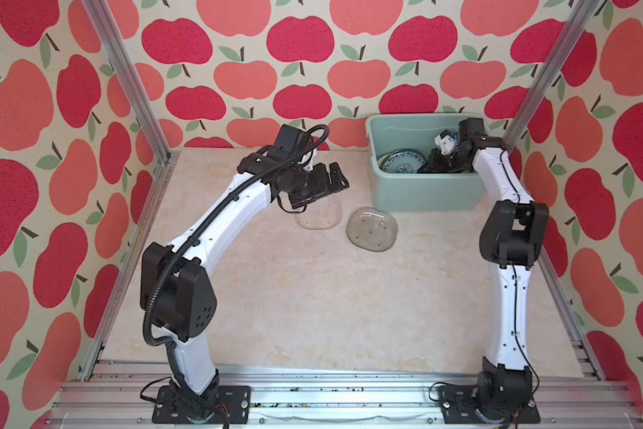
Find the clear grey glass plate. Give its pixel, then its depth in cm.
(369, 228), 104.7 cm
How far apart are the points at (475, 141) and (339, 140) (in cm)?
50.4
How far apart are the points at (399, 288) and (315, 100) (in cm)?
61.2
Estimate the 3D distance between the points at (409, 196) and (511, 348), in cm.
50.1
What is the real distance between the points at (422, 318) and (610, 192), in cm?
52.1
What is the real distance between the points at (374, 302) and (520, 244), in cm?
37.8
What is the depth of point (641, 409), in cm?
74.1
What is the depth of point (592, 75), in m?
0.874
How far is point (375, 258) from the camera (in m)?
0.985
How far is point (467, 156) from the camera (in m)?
0.845
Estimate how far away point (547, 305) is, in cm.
89.9
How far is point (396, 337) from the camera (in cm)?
84.5
